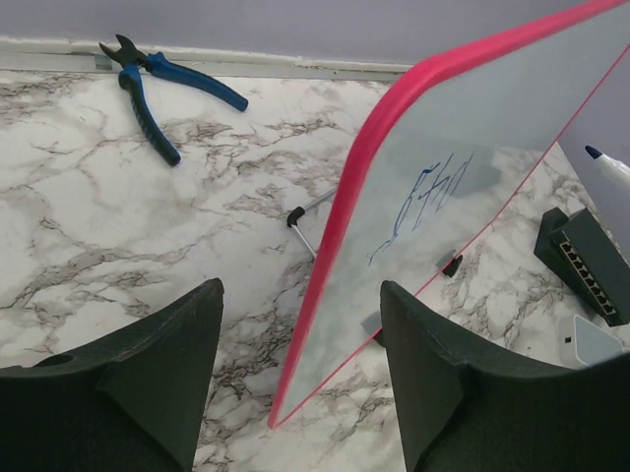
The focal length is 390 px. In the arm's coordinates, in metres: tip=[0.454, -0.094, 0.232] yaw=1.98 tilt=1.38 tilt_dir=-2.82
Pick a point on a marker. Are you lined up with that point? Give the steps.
Marker: at (611, 172)
Going straight down, the gripper lands at: (203, 372)
Error right in the image ≈ 0.123 m
Error up in the image ≈ 0.052 m
Image right, in the arm's axes = (cos(yaw), sin(yaw)) = (cos(1.98), sin(1.98)) = (-0.398, 0.917)
Image up, in the arm's axes = (-sin(yaw), cos(yaw)) = (-0.917, -0.398)
Move = error right × image right + error up × image up = 0.123 × (-0.398, 0.917) + 0.052 × (-0.917, -0.398) = (-0.097, 0.092) m
Target = tip + move = (0.454, -0.094) + (-0.097, 0.092) = (0.357, -0.002) m
Length of the move = √((-0.097)² + 0.092²) = 0.134 m
Lined up (within 0.02 m)? 0.134 ≥ 0.02, so no
